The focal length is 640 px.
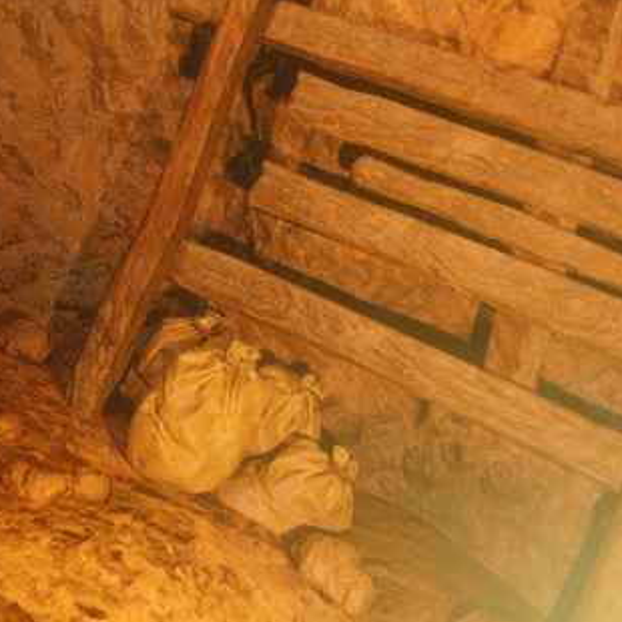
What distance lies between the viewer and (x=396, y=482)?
4.01 m

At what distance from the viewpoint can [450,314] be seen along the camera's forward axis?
377 centimetres

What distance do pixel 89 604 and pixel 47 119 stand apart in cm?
299

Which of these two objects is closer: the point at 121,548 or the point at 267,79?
the point at 121,548

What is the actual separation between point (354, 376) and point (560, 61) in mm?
1988

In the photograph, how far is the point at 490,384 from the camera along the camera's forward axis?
312 cm

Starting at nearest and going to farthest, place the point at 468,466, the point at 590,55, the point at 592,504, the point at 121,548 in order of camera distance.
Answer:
the point at 121,548, the point at 590,55, the point at 592,504, the point at 468,466

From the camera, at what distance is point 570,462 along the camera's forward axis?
3088mm

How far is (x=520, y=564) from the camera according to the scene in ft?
11.9

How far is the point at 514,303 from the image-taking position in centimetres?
309

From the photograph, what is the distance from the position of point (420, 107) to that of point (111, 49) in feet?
6.35

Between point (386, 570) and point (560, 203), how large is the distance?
6.27 ft

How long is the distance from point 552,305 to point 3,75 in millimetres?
3446

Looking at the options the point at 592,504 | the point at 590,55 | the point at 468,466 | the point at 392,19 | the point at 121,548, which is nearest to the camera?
the point at 121,548

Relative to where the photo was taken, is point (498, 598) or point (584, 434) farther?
point (498, 598)

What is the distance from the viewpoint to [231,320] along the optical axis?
404cm

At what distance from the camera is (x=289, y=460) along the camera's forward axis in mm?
3217

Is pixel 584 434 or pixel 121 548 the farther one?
pixel 584 434

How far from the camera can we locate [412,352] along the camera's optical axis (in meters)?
3.17

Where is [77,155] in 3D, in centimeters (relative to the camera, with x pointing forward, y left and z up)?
(388, 151, 100)

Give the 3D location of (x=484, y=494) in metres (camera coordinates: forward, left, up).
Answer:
(3.71, -0.90, -0.95)

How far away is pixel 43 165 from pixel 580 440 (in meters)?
3.36

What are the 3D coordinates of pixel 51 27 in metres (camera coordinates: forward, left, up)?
(3.73, 1.65, 1.80)
